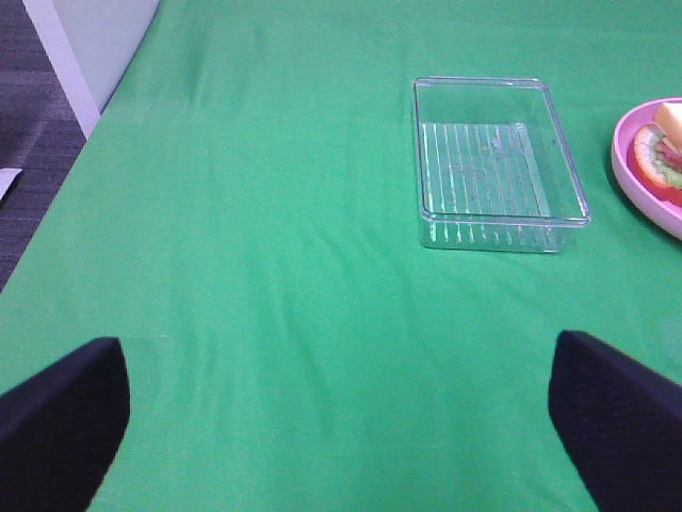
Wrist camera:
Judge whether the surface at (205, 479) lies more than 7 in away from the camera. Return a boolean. true
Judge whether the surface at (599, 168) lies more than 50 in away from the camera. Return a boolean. false
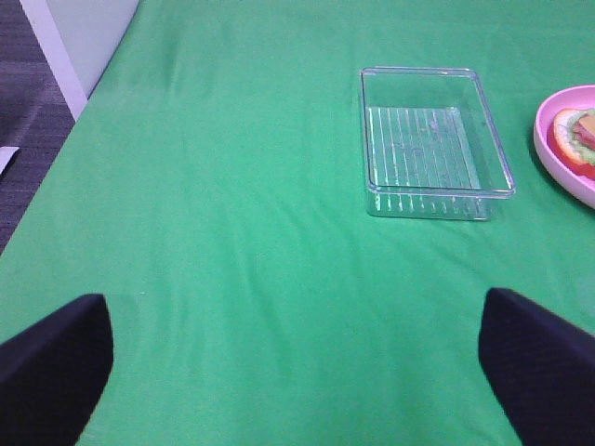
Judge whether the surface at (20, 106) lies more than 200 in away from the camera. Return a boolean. false
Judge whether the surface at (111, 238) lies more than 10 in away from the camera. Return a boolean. true
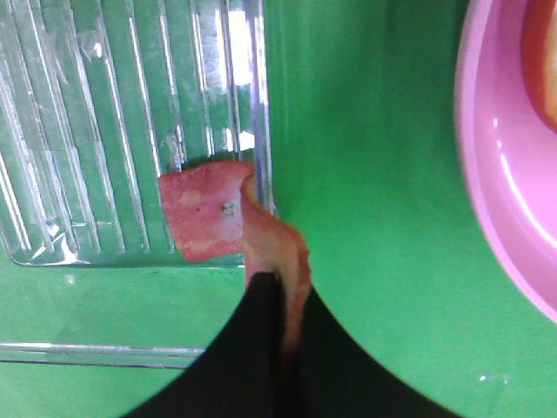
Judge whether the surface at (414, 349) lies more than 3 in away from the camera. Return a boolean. true
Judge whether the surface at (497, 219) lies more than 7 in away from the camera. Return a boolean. false
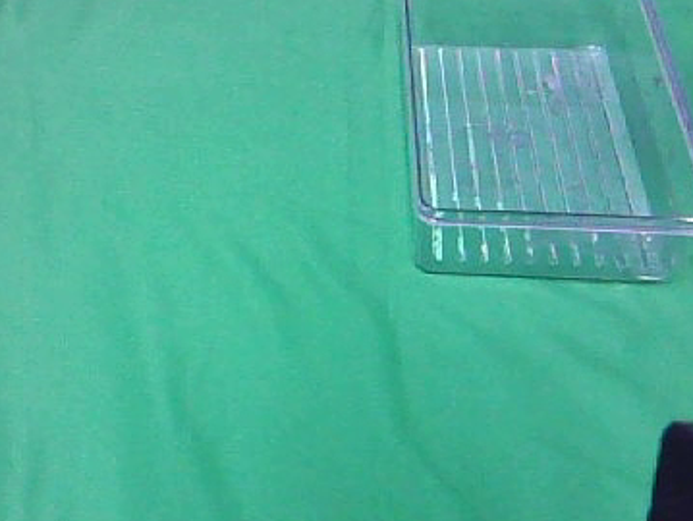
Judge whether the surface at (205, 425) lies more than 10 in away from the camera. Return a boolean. true
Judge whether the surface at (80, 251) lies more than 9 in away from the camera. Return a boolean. true
